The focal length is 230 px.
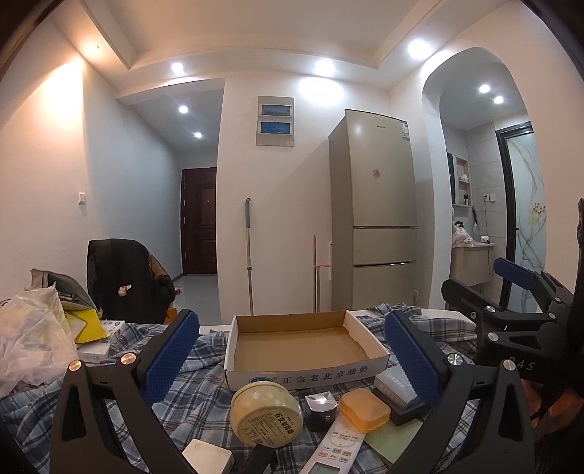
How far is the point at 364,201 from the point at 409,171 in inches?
17.69

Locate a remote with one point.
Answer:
(338, 447)

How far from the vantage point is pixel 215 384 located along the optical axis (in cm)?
26.2

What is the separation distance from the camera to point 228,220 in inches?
67.63

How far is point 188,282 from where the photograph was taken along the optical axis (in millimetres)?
3623

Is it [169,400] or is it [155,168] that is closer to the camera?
[169,400]

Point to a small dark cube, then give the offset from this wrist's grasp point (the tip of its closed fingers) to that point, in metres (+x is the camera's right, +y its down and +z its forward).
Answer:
(320,408), offset (0.030, 0.135, 0.057)

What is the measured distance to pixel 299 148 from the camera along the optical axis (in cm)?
176.0

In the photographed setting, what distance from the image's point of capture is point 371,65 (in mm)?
1489

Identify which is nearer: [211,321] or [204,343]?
[204,343]

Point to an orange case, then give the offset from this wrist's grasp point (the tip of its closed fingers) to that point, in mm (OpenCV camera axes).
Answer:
[363, 409], offset (76, 138, 52)

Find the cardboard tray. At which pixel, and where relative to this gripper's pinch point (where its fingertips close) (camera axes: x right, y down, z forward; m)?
[369, 346], offset (0.135, 0.141, 0.216)

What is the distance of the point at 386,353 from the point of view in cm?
29.0

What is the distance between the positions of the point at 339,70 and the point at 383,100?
1.901 ft

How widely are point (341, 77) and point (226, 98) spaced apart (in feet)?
3.737

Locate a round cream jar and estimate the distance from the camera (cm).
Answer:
(266,414), 15.9 cm

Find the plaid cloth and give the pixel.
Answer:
[204,397]

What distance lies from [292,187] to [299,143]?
39.3cm

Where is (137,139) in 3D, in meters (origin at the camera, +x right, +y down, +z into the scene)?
(-1.978, -1.372, 2.139)

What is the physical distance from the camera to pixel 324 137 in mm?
1782

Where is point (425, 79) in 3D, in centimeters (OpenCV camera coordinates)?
(116.3, -144.7, 127.5)

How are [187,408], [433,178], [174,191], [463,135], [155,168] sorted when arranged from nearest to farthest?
[187,408] < [433,178] < [463,135] < [155,168] < [174,191]

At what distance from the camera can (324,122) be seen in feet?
5.817
